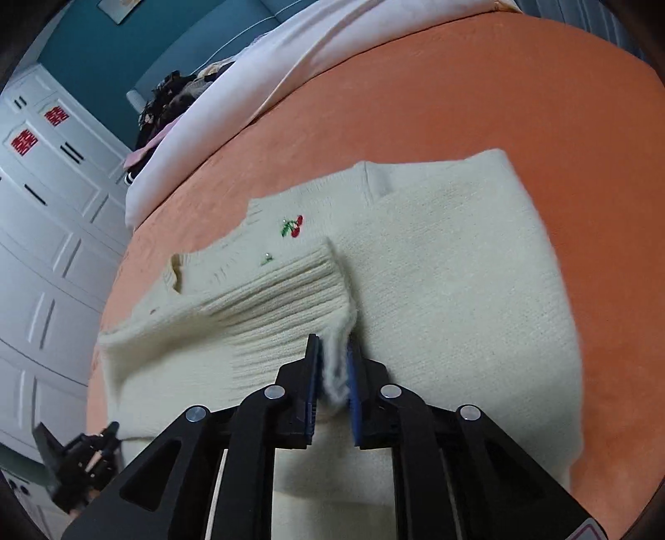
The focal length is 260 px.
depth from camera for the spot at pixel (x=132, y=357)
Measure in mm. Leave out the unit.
193
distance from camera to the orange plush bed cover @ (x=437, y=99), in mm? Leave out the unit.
211
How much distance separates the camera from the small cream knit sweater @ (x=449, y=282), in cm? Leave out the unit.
10.6
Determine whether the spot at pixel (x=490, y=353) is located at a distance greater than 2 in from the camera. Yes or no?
yes
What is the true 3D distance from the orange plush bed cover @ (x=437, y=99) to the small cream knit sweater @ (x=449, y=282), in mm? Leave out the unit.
230
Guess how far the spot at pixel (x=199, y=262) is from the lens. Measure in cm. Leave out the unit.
25.9
